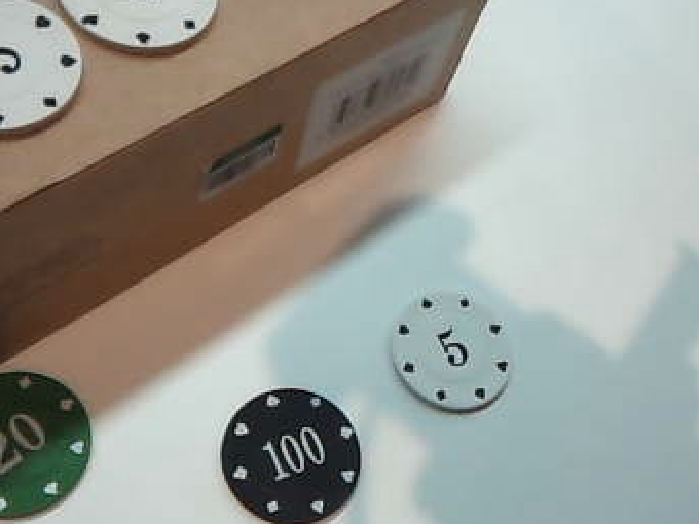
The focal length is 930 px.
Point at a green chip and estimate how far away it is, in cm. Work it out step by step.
Location: (13, 432)
Edges: (11, 372), (11, 516)
Apparent size = 516 - 372 = 144 px
Real size ≈ 3.8 cm
Depth = focal length * real size / apparent size = 930 * 3.8 / 144 = 24.5 cm
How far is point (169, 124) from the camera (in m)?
0.216
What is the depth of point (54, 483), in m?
0.239
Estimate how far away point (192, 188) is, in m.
0.247
